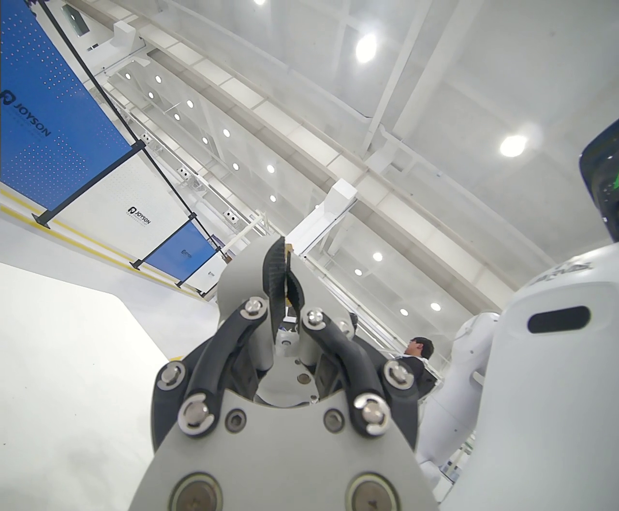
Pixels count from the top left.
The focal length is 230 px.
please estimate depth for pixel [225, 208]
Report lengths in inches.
approx. 281.1 in
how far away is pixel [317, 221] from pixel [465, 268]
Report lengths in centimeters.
approx. 276.0 cm
